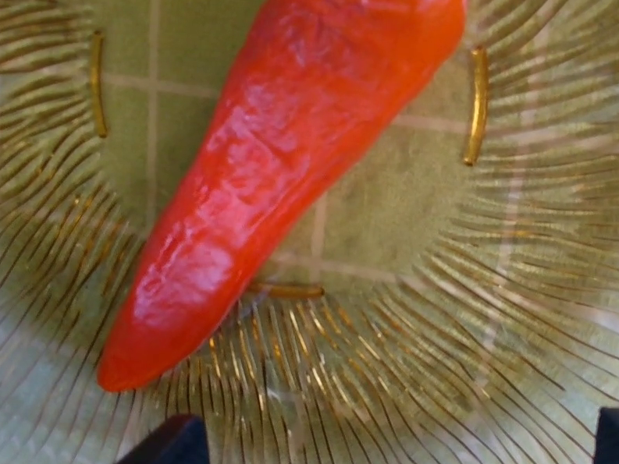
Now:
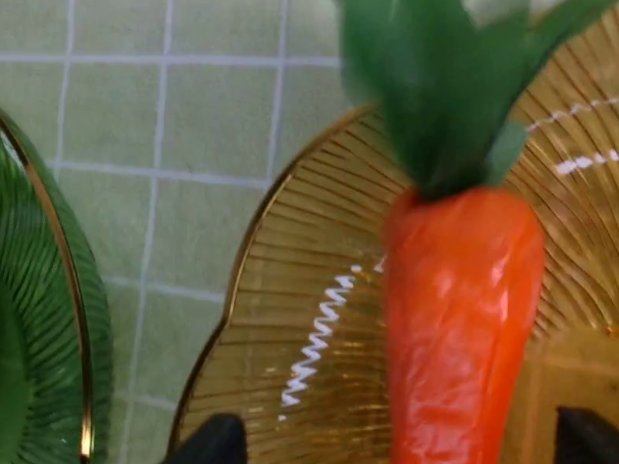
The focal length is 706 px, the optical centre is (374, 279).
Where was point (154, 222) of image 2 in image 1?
out of view
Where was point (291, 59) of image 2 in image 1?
out of view
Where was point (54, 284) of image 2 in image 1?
out of view
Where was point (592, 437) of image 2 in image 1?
on the gripper
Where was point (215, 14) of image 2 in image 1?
out of view
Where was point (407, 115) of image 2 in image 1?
out of view
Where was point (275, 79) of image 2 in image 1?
out of view
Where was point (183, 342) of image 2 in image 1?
out of view
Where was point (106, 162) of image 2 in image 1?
out of view
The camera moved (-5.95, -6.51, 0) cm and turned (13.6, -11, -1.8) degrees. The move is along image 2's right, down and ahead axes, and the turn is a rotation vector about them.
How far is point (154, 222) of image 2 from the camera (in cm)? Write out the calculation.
Same point in image 1: out of view, so can't triangulate
Depth by eye ≈ 24.8 cm
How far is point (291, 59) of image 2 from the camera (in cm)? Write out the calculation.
Same point in image 1: out of view, so can't triangulate
Depth by eye ≈ 22.6 cm
